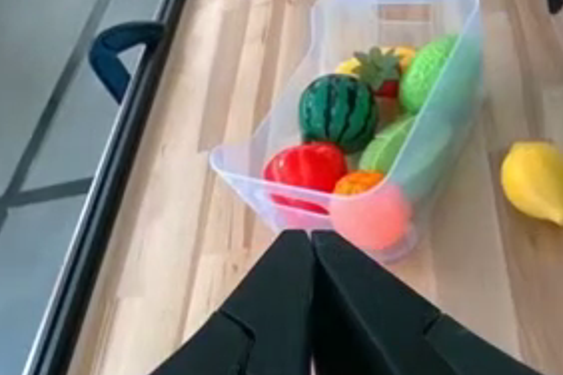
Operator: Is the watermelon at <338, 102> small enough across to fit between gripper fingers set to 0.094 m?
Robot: yes
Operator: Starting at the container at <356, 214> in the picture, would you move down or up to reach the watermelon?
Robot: up
